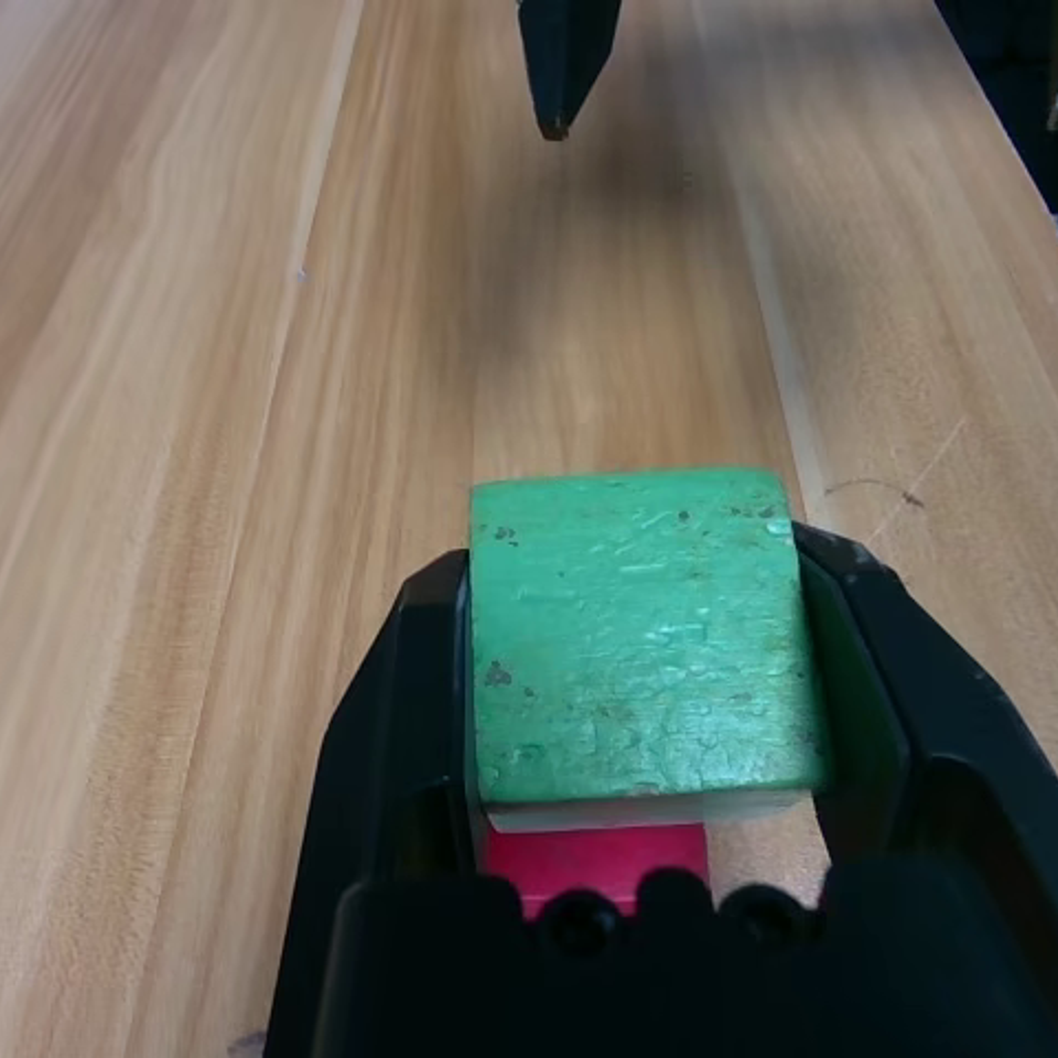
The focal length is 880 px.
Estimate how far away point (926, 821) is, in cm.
8.4
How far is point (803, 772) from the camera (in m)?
0.10
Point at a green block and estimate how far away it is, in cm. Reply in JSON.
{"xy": [642, 635], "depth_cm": 10.8}
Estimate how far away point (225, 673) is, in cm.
20.0
